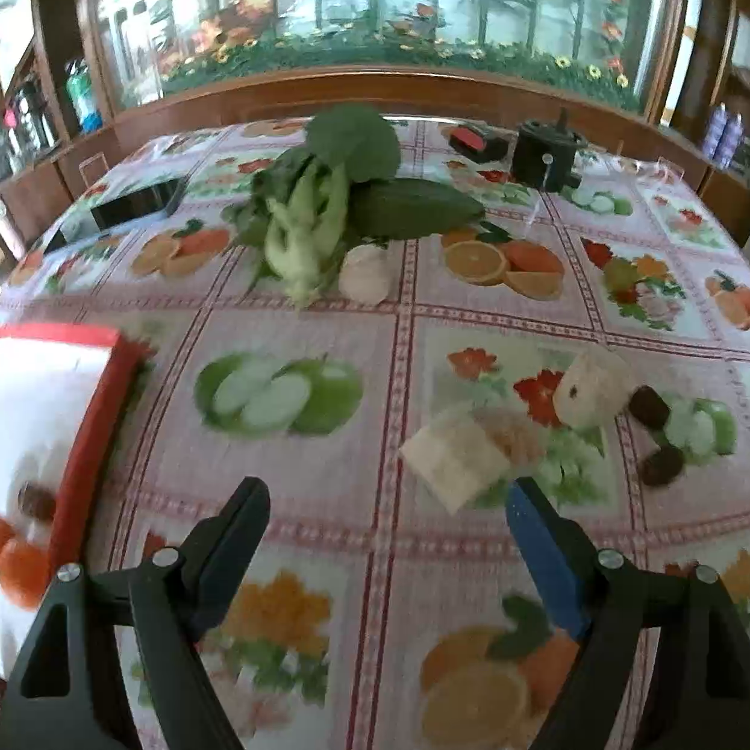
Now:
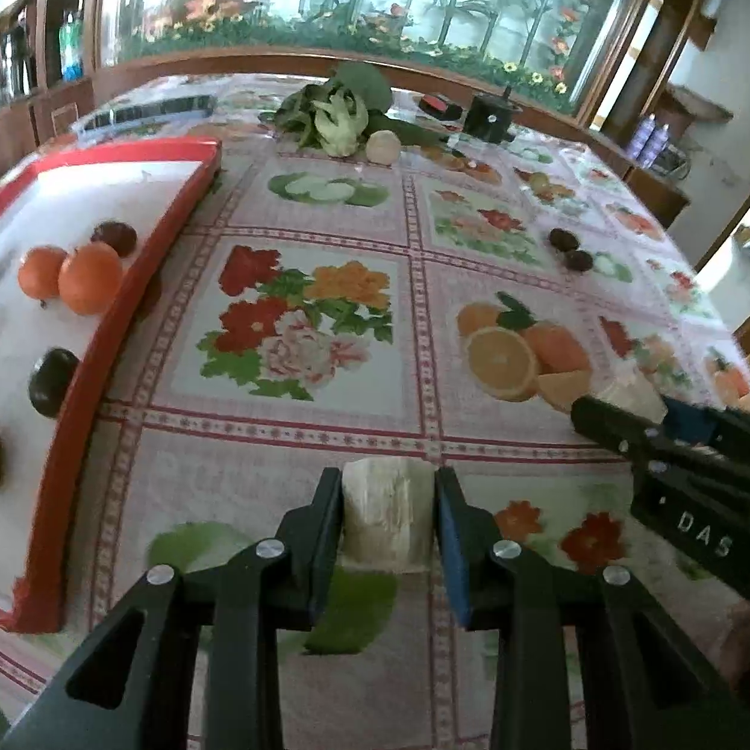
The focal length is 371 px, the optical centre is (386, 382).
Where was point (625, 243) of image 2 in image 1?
[733, 365]
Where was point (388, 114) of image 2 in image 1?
[399, 174]
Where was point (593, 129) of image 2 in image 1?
[663, 125]
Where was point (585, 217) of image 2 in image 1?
[683, 321]
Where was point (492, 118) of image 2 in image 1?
[548, 159]
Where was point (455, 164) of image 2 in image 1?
[490, 266]
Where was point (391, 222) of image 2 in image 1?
[355, 468]
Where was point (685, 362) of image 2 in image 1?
out of view
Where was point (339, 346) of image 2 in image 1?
[260, 704]
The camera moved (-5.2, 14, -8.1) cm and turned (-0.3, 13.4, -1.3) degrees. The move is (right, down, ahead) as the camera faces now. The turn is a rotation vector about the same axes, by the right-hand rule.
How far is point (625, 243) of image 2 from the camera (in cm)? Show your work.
Match in image 1: (733, 365)
Lens distortion: too large to triangulate
Depth: about 32.2 cm
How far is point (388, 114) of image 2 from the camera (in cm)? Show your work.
Match in image 1: (399, 174)
Lens distortion: too large to triangulate
Depth: about 37.9 cm
